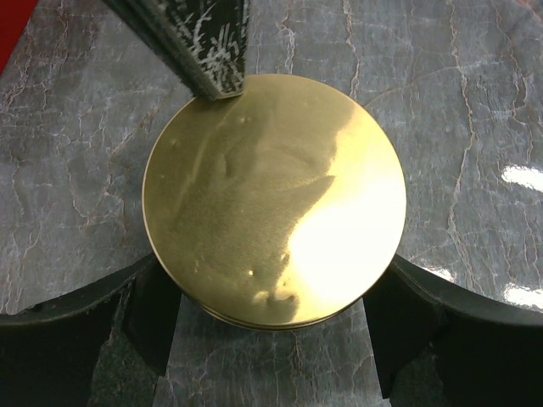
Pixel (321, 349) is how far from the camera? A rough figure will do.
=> 15 centimeters
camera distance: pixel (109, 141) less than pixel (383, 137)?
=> nope
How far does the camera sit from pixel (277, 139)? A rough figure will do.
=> 11 centimeters
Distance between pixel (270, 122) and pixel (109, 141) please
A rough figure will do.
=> 11 centimeters
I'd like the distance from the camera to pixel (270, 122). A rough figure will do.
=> 11 centimeters
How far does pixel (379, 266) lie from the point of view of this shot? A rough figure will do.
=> 10 centimeters
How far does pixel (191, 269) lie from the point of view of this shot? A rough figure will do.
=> 9 centimeters
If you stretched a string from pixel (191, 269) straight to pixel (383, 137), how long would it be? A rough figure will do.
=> 7 centimeters
